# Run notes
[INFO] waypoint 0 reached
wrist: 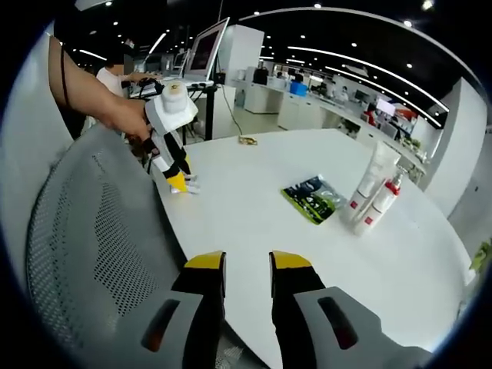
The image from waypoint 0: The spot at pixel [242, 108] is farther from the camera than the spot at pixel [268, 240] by 351.8 centimeters.
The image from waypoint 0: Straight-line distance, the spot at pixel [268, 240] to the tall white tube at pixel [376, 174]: 25.0 centimeters.
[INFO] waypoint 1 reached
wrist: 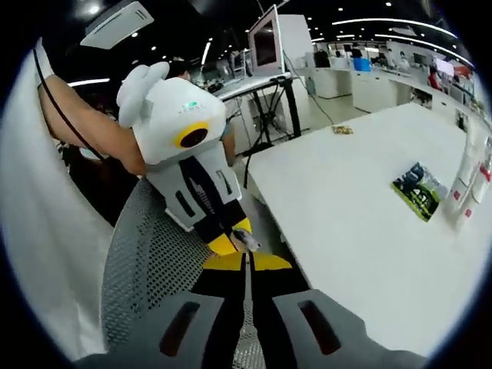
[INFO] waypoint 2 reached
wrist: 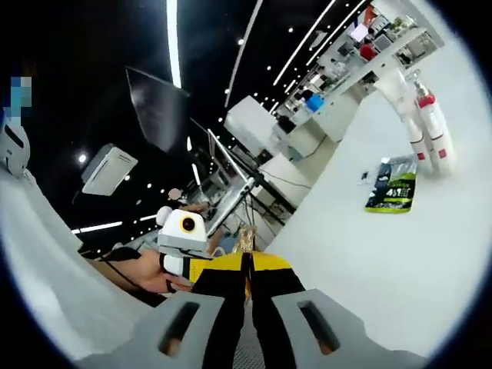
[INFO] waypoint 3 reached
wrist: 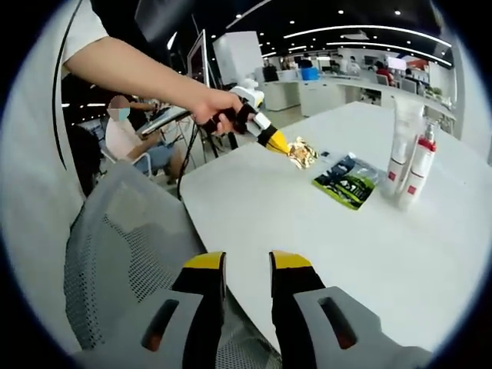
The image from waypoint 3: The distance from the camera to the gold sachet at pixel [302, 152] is 31.6 centimeters.
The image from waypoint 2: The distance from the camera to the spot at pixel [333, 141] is 278.2 centimeters.
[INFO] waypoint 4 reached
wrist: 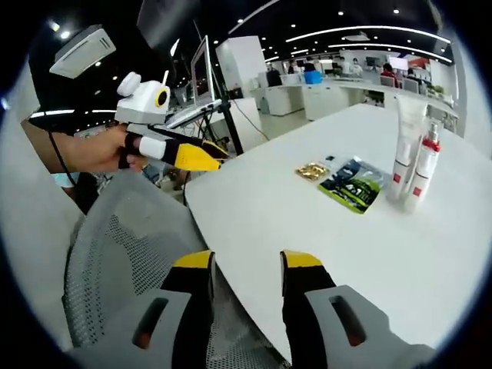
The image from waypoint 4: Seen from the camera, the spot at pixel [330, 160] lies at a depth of 37.7 centimeters.
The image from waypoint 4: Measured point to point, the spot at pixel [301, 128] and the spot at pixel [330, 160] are 27.8 centimeters apart.
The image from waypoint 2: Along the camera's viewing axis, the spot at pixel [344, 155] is 53.7 centimeters out.
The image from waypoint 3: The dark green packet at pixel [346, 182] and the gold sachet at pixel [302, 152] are 11.1 centimeters apart.
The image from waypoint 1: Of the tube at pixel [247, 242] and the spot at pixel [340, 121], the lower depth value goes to the tube at pixel [247, 242].
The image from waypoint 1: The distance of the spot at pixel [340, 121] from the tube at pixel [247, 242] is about 248.1 centimeters.
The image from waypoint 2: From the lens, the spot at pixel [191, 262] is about 15.4 centimeters away.
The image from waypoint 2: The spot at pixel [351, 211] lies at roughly 30.8 centimeters from the camera.
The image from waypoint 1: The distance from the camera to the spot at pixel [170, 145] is 10.4 centimeters.
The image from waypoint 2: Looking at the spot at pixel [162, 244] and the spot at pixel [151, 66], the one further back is the spot at pixel [151, 66].
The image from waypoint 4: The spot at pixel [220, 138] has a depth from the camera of 215.1 centimeters.
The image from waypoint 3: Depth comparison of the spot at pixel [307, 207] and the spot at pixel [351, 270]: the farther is the spot at pixel [307, 207].
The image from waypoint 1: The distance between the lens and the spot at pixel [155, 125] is 8.8 centimeters.
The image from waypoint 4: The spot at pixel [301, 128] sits 60.4 centimeters from the camera.
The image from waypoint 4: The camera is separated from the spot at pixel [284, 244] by 23.1 centimeters.
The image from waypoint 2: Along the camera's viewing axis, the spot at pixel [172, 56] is 137.5 centimeters out.
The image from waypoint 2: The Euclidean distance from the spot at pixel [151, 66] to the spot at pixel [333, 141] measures 332.3 centimeters.
